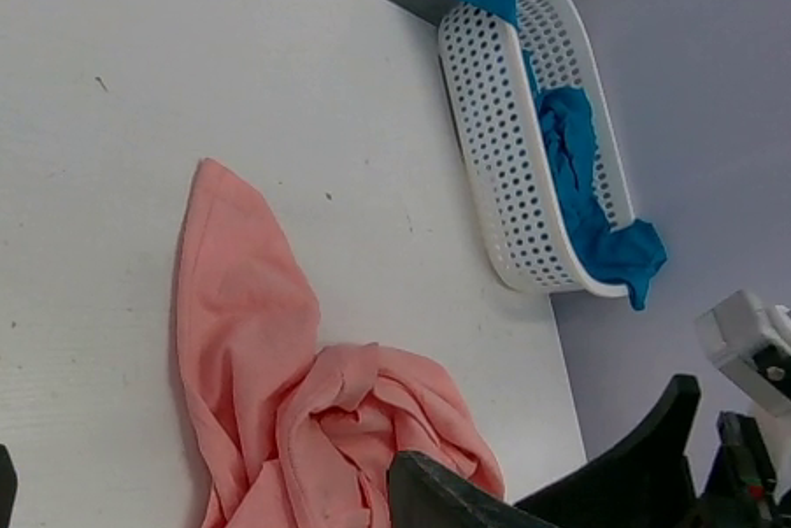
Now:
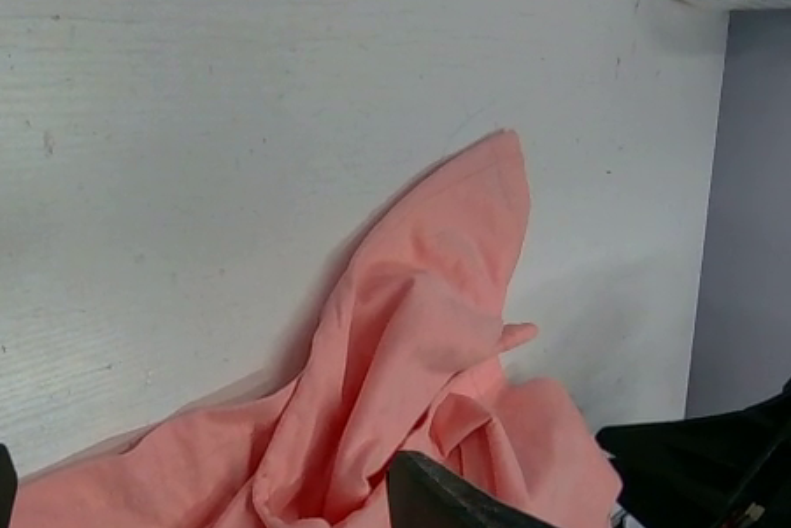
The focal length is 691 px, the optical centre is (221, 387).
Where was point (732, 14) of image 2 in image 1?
[552, 296]
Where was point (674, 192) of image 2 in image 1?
[549, 414]
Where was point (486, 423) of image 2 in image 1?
out of view
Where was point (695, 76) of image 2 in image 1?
[539, 335]
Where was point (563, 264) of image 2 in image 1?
hidden
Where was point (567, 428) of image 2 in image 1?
out of view
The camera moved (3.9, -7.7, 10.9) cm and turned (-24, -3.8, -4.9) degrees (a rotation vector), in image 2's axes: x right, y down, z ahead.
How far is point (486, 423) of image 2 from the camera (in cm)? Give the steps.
In image 1: out of view, so can't triangulate
Depth by eye ≈ 36.1 cm
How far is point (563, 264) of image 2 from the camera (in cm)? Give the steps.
In image 1: hidden, so can't triangulate
Depth by eye ≈ 47.0 cm
